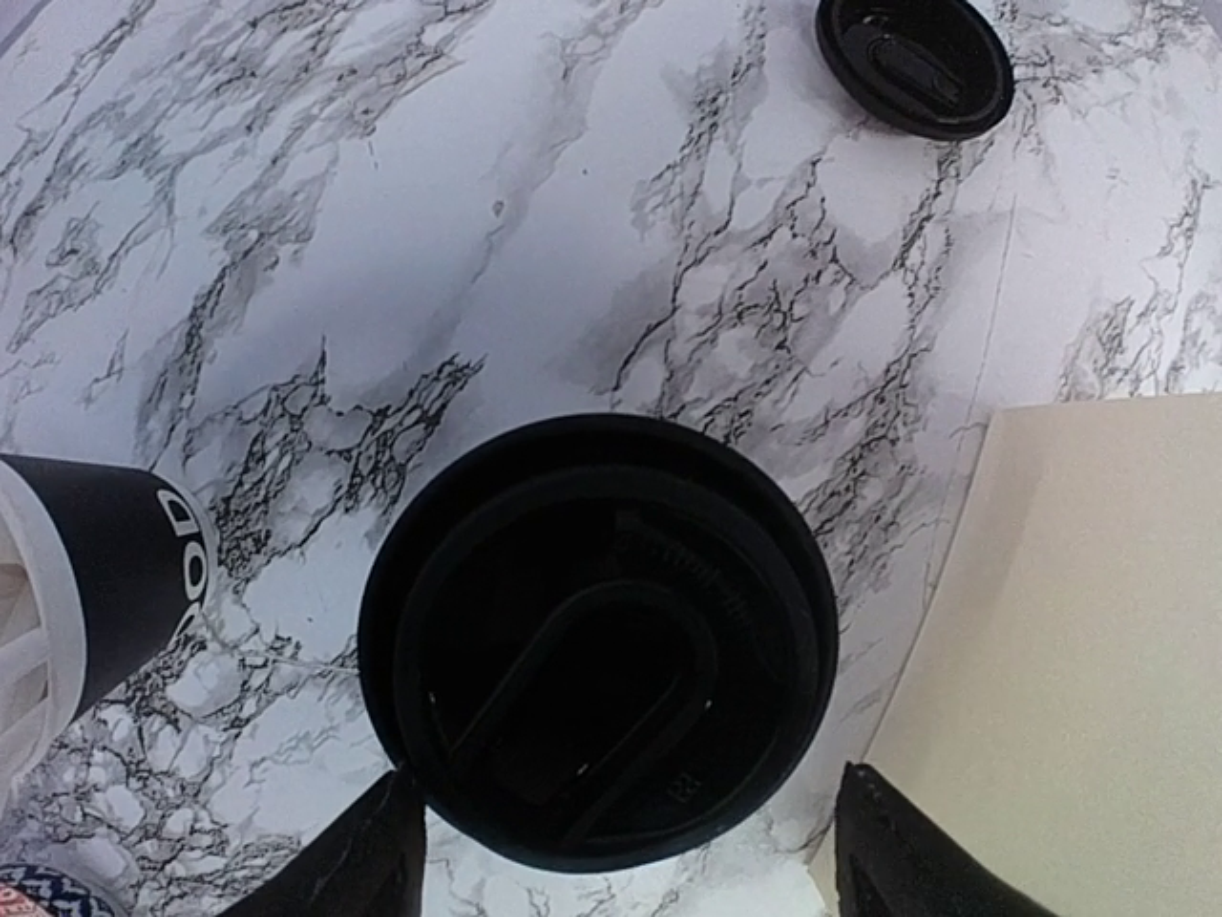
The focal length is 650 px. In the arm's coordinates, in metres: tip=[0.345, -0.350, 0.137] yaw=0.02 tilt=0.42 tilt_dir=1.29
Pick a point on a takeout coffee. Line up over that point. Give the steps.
Takeout coffee: at (596, 640)
Where the gripper would land: (624, 788)
Gap right in the image ≈ -0.004 m
Gap up in the image ≈ 0.026 m
Image right, in the arm's axes = (cos(yaw), sin(yaw)) = (cos(0.02), sin(0.02)) = (1.000, 0.020)
Image up, in the arm's axes = (-sin(yaw), cos(yaw)) = (-0.020, 1.000)
Move = gap right * image right + gap up * image up = -0.004 * (1.000, 0.020) + 0.026 * (-0.020, 1.000) = (-0.005, 0.026) m
Goal = tip + move = (0.345, -0.350) + (-0.005, 0.026) = (0.340, -0.324) m
Distance to move = sqrt((-0.005)^2 + 0.026^2) = 0.026 m
Lined up before moving (within 0.02 m)? 0.026 >= 0.02, so no
